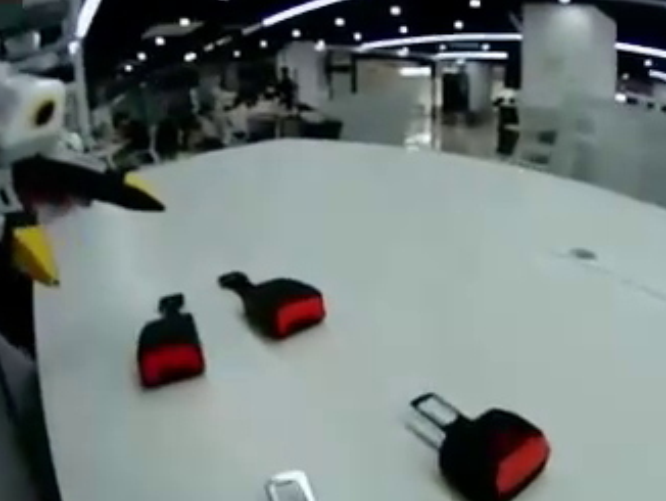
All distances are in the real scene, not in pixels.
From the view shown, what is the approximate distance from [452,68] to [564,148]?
199.46 inches

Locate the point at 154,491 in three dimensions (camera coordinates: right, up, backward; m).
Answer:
(-0.104, -0.131, -0.201)

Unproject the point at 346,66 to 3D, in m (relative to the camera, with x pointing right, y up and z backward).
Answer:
(0.180, 2.685, -5.849)

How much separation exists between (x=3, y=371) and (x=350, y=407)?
30.2 cm

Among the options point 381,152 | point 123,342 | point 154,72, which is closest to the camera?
point 123,342

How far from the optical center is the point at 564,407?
252mm

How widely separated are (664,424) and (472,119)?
5.884m

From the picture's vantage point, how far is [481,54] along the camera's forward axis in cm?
531.2

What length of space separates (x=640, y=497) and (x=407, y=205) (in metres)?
0.599

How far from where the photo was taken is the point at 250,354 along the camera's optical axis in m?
0.330

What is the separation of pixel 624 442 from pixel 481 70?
6.088 meters

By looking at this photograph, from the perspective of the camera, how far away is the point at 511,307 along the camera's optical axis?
38.6cm

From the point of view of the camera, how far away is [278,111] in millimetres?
5799

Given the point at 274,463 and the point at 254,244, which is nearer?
the point at 274,463

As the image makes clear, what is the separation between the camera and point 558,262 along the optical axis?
495mm

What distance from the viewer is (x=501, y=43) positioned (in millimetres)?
5044

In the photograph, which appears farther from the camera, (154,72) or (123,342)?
(154,72)

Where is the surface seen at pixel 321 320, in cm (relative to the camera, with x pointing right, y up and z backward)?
(-0.9, -5.9, -36.2)

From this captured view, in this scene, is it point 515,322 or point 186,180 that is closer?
point 515,322

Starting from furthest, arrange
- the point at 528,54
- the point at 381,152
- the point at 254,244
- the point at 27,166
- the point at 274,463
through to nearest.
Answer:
the point at 528,54 → the point at 381,152 → the point at 254,244 → the point at 27,166 → the point at 274,463

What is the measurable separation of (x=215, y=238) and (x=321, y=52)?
614.3 cm

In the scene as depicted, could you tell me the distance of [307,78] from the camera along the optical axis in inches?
235.45

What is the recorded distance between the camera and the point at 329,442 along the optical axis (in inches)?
9.30
